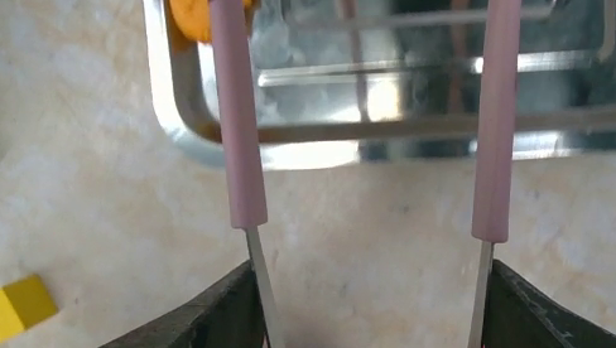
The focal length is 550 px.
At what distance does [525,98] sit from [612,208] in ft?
0.225

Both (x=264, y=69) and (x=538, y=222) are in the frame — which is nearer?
(x=538, y=222)

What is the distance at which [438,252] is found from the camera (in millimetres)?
266

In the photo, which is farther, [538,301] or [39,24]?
[39,24]

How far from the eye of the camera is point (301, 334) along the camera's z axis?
28.7 centimetres

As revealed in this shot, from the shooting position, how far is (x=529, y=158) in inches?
9.86

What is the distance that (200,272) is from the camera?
295mm

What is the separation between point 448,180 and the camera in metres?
0.261

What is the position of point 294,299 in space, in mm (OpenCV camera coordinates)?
(-6, 65, 286)

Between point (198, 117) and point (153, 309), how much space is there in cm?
10.7

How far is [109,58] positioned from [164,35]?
37 millimetres

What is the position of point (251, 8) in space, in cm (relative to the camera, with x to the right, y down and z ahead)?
(-2.6, -7.9, 27.2)

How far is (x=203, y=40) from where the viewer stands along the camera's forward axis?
26.8 cm

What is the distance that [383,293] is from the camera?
0.275m

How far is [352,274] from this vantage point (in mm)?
277

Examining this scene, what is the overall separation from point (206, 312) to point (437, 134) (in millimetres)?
175

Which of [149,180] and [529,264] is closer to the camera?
[529,264]

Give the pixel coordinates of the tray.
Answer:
(422, 131)
